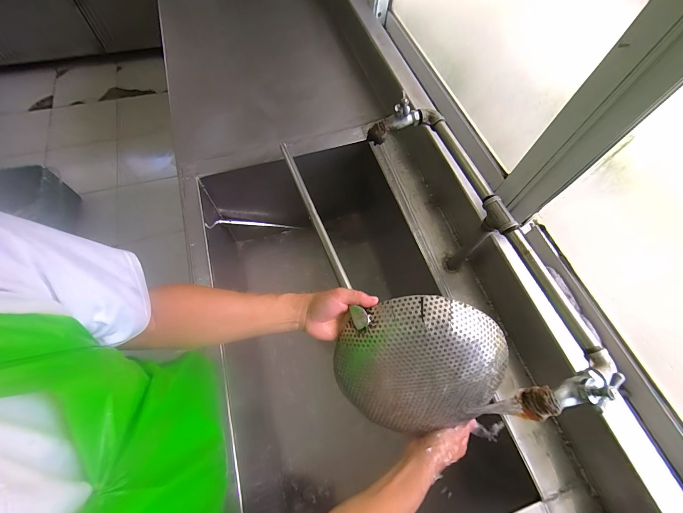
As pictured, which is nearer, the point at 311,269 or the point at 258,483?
the point at 258,483

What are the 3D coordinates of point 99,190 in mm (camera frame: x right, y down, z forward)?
(-1728, -471, 2147)

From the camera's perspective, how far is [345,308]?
0.467 metres

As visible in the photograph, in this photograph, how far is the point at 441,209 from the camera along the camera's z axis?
70.5cm

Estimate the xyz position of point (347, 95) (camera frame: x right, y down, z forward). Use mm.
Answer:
(18, -460, 861)

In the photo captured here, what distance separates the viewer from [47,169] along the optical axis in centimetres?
194.0

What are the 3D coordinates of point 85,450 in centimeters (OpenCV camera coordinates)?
(-17.2, 13.1, 20.2)

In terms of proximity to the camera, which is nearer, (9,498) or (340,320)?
(9,498)

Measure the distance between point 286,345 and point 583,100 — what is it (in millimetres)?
871

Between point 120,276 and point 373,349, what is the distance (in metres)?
0.338

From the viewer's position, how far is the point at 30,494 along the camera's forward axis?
0.156m

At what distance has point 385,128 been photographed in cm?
55.9

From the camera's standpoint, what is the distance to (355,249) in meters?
1.070

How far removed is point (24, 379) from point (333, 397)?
2.521 ft

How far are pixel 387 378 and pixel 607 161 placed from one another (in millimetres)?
486

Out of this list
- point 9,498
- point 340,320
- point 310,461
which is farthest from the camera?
point 310,461

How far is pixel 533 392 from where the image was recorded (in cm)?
36.7

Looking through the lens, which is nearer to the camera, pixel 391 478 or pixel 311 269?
pixel 391 478

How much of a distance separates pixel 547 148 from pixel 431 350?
435 mm

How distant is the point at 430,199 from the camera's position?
72.3 cm

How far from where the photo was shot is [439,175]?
0.723 metres

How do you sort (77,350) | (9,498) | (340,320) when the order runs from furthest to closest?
(340,320) > (77,350) > (9,498)

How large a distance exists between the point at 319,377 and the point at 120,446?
0.697 m
